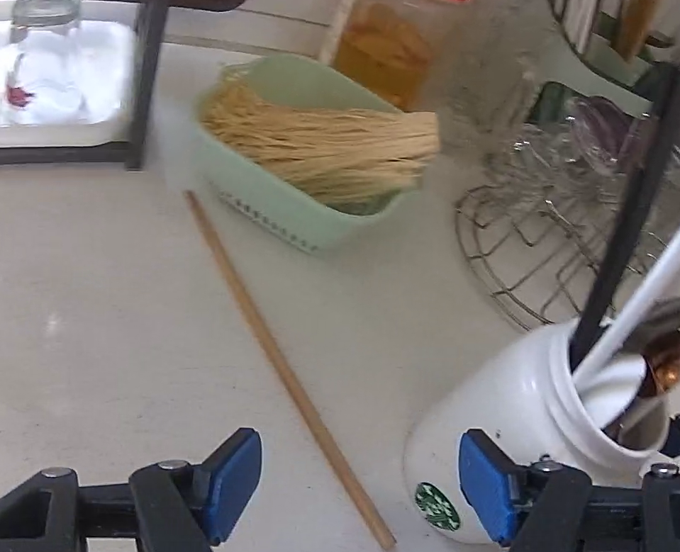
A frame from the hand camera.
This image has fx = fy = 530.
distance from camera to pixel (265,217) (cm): 31.9
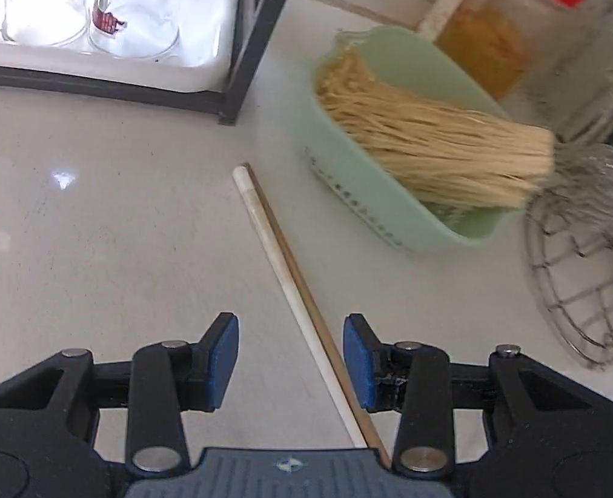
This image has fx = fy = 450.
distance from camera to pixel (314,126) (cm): 23.0
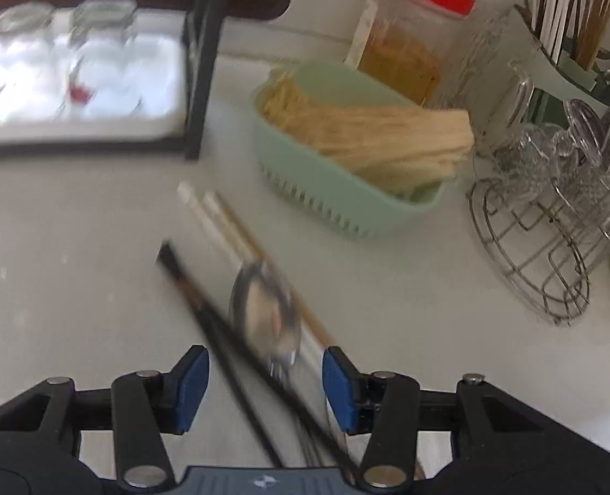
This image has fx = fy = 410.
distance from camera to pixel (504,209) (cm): 38.0
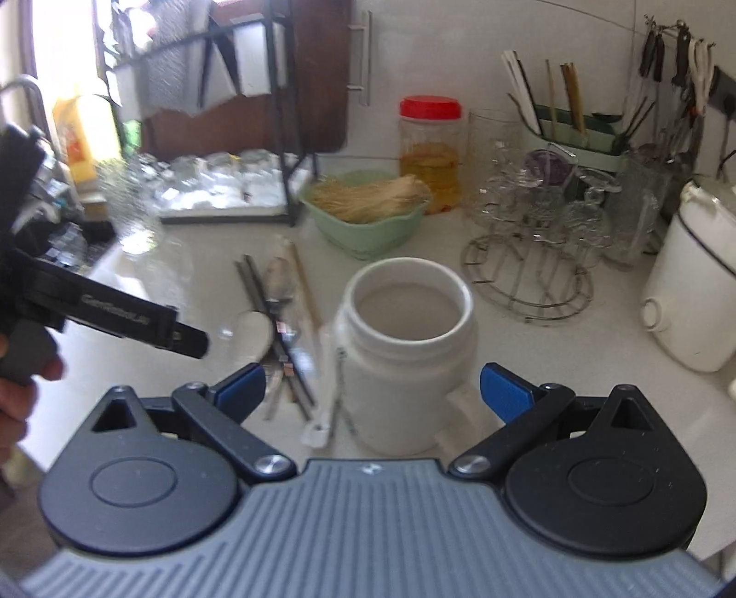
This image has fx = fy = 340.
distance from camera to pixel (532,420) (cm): 7.1
